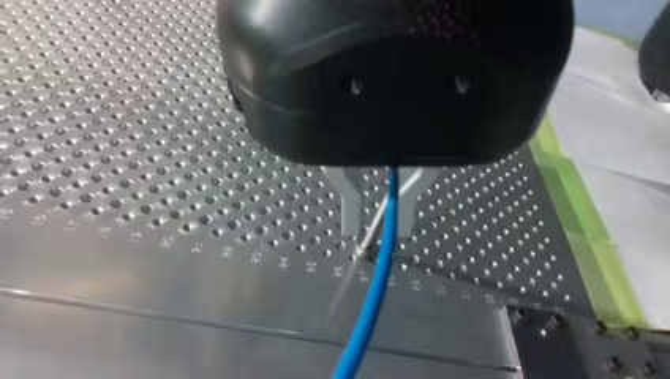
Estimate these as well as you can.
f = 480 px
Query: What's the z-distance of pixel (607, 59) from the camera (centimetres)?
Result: 80.6
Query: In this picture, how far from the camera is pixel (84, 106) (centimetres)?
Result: 39.0
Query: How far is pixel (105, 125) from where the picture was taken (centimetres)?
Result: 38.1
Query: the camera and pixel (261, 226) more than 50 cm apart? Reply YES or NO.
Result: NO.
